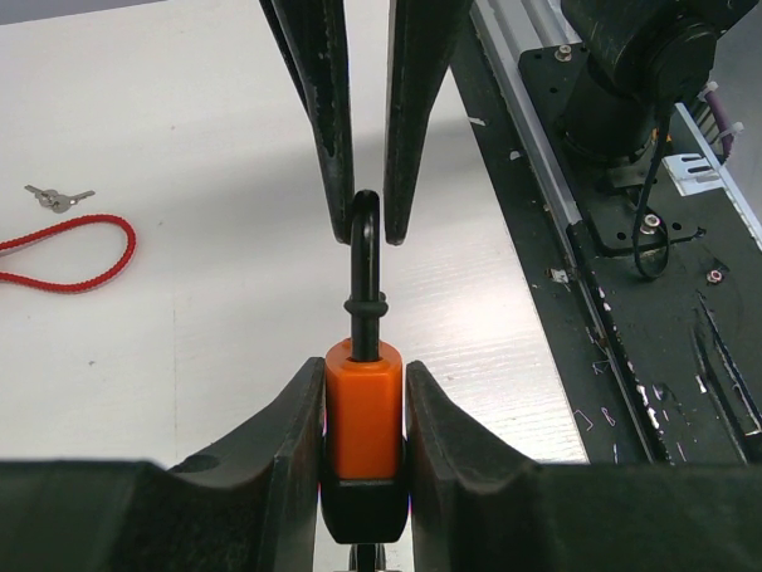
From where the picture was taken, the orange lock is about 11 centimetres away.
